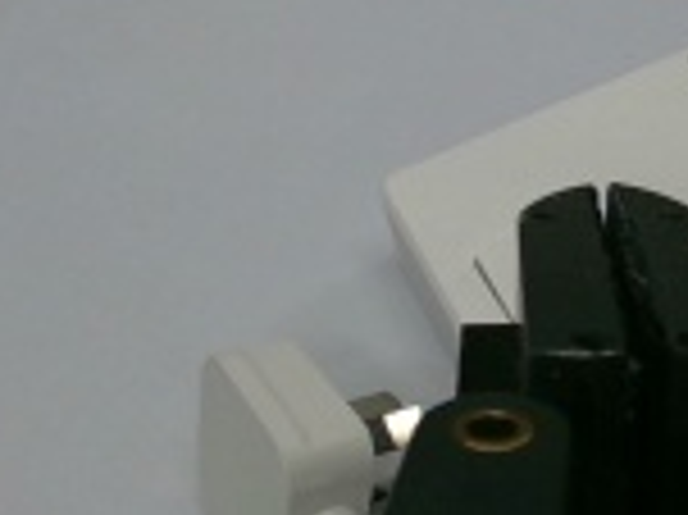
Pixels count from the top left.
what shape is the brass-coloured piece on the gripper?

it's a round ring with a hole in the middle.

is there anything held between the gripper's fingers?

nothing that i can see

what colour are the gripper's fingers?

the gripper's fingers are black.

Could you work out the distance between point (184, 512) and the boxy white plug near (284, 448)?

53mm

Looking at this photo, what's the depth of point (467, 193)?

204mm

